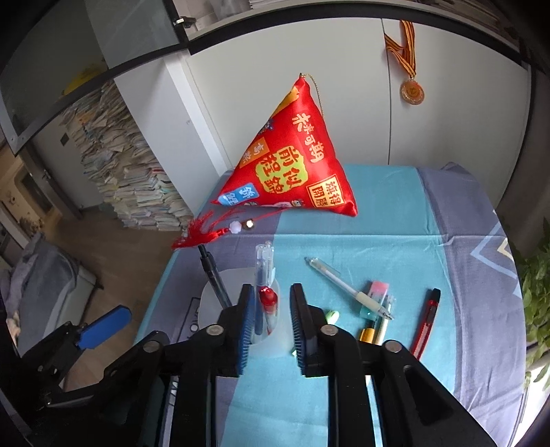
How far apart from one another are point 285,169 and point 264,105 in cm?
37.0

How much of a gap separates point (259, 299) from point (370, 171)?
34.3cm

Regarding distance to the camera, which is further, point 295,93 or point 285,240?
point 285,240

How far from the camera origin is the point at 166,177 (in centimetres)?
88.8

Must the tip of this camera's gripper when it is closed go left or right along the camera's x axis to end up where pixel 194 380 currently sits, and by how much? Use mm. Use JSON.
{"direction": "left", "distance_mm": 25}

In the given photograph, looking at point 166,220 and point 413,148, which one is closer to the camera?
point 413,148

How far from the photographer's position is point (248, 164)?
271 mm

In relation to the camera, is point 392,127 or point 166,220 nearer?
point 392,127

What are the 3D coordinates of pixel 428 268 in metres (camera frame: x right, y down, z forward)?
(0.202, 0.043, 0.219)

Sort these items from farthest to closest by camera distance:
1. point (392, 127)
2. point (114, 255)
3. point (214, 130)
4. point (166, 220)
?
point (114, 255), point (166, 220), point (214, 130), point (392, 127)

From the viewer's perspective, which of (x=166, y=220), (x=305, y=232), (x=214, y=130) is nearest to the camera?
(x=305, y=232)

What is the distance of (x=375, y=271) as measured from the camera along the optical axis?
24.1cm

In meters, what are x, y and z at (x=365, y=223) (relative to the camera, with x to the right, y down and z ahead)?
(0.134, -0.017, 0.288)

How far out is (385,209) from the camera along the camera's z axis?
294mm

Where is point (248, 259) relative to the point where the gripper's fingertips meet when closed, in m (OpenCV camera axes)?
(-0.036, -0.001, 0.172)

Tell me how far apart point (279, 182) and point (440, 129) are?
52.9cm

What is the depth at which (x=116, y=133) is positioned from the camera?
0.695 metres

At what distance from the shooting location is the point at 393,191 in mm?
312

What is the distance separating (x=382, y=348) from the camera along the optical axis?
0.207ft

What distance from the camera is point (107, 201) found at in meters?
1.202

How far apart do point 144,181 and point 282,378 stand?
109.5 centimetres

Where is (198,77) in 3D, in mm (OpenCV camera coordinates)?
(-214, -451, 457)

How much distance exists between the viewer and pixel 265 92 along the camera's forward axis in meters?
0.474

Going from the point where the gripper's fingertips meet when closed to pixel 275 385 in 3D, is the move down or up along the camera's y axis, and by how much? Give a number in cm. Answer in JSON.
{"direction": "down", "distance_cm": 12.7}

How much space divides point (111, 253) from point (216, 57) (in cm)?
155.3

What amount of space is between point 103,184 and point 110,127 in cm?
56.3

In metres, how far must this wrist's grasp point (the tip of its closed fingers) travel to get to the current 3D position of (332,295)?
0.135
